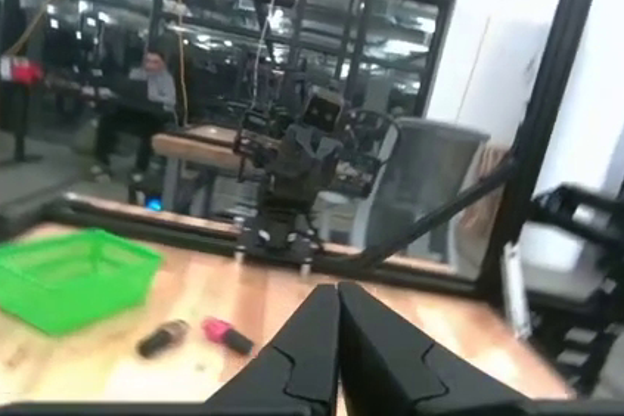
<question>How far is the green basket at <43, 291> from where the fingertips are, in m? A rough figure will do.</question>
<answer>0.41</answer>
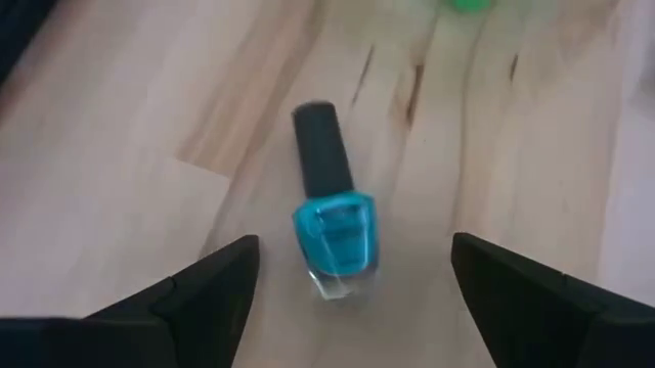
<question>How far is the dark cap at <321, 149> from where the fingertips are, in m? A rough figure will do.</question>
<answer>0.03</answer>
